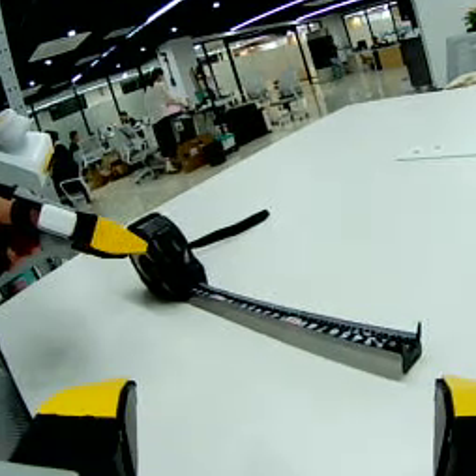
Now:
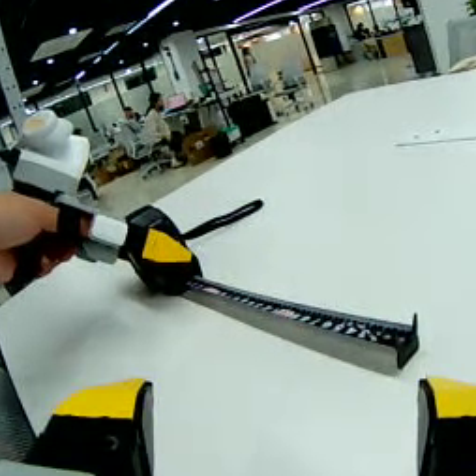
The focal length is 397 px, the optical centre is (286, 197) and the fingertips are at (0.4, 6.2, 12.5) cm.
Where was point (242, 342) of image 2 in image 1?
[245, 346]
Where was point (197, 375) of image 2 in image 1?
[204, 379]
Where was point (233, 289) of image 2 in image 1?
[239, 296]
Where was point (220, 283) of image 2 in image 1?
[225, 291]
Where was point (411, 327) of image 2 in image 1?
[415, 334]
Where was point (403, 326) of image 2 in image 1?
[407, 334]
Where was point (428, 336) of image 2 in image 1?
[430, 343]
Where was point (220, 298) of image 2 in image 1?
[226, 305]
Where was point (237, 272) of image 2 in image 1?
[243, 280]
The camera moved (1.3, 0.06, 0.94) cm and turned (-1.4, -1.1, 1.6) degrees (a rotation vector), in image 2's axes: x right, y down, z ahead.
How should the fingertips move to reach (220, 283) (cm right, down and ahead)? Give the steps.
Same point in image 1: (225, 291)
Lens distortion: small
Without the rotation = (225, 291) rotated by (1.4, 1.1, -1.6) degrees = (236, 282)
Parallax in x = 236 - 220 = 16 px
Pixels from centre = 236 - 286 = -50 px
Depth = (focal length * move right - pixels from centre * move ahead) / parallax = (397 * 1.3 - (-50) * 0.94) / 16 = (516.1 - (-47)) / 16 = 563.1 / 16 = 35.2 cm
Right of the camera: about -6.1 cm
Down from the camera: about 7.8 cm
From the fingertips = (right, down, depth) - fingertips = (-6.1, 7.8, 35.2) - (0.4, 6.2, 12.5) = (-6.5, 1.6, 22.7) cm
Between the fingers? no
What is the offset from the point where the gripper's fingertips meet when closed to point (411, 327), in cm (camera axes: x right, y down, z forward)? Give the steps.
Same point in image 1: (415, 334)
Lens distortion: too large to triangulate
Depth: about 21.2 cm
Right of the camera: about 7.2 cm
Down from the camera: about 7.4 cm
From the fingertips = (right, down, depth) - fingertips = (7.2, 7.4, 21.2) - (0.4, 6.2, 12.5) = (6.8, 1.2, 8.7) cm
Between the fingers? no
